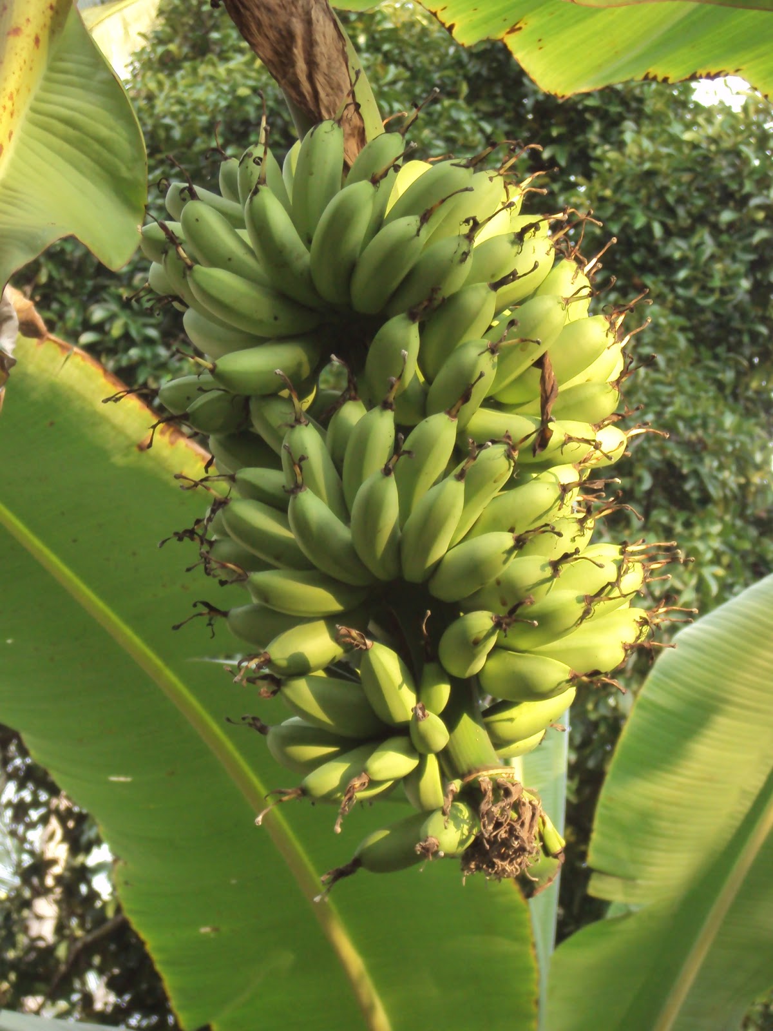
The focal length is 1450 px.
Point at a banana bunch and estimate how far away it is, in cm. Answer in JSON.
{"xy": [404, 477], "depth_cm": 107.6}
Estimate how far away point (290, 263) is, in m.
1.14
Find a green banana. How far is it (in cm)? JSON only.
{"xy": [248, 303], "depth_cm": 113.1}
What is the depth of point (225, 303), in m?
1.12
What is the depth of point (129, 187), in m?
1.13
